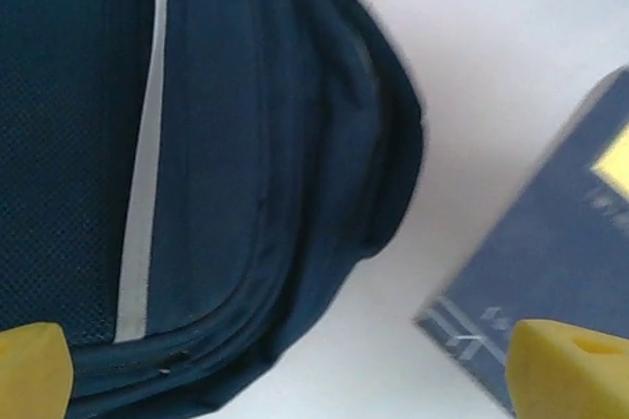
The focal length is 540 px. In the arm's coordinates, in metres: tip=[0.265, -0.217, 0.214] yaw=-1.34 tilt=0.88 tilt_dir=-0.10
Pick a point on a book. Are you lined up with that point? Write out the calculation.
Book: pixel (610, 232)
Spot straight below the gripper: (176, 354)
Offset right in the picture ~ 0.136 m
Offset up in the picture ~ 0.038 m
Picture right, in the arm's axes = (cos(yaw), sin(yaw)) = (cos(-1.34), sin(-1.34)) = (0.229, -0.973)
Picture up, in the arm's axes = (-sin(yaw), cos(yaw)) = (0.973, 0.229)
Move = offset right * picture right + offset up * picture up = 0.136 * (0.229, -0.973) + 0.038 * (0.973, 0.229) = (0.068, -0.124) m
Goal = tip + move = (0.265, -0.217) + (0.068, -0.124) = (0.333, -0.341) m
Length of the move = sqrt(0.068**2 + (-0.124)**2) = 0.141 m
Lined up (within 0.02 m)? 0.141 >= 0.02, so no
